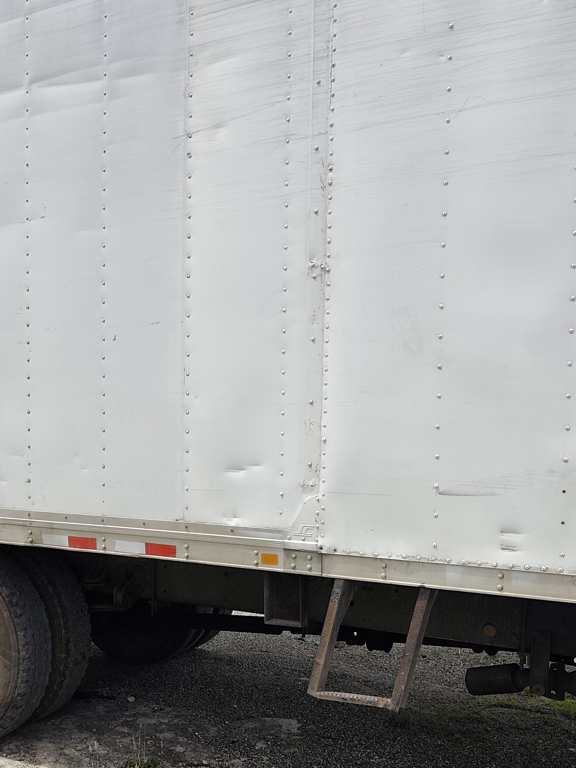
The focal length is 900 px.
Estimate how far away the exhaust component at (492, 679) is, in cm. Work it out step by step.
Endpoints: (465, 681), (525, 677)
Physical size: about 27.0 cm
Size in the image = sqrt((525 - 465)^2 + (681 - 677)^2) = 60 px
Distance = focal length * physical size / size in the image = 900 * 27.0 / 60 = 405.0 cm
